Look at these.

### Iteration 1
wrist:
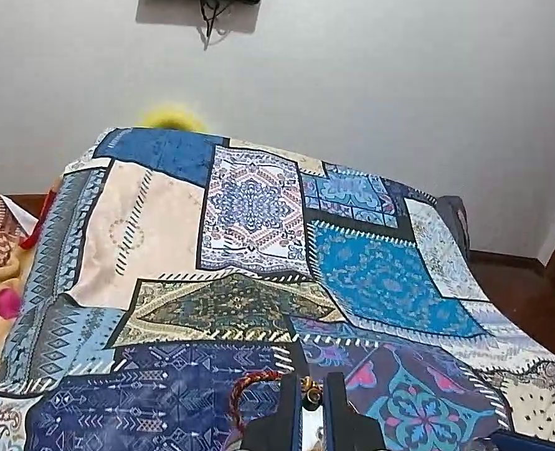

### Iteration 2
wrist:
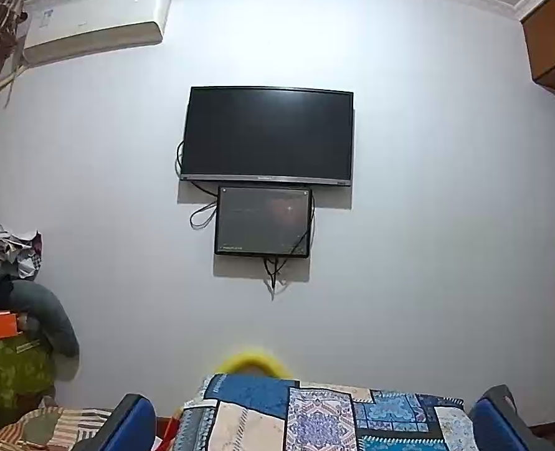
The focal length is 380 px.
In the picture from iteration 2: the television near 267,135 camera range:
162.8 centimeters
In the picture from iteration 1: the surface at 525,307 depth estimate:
163.2 centimeters
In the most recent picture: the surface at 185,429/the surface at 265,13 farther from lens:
the surface at 265,13
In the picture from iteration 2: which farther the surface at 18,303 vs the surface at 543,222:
the surface at 543,222
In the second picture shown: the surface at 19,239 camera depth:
145.9 centimeters
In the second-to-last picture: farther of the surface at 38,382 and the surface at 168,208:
the surface at 168,208
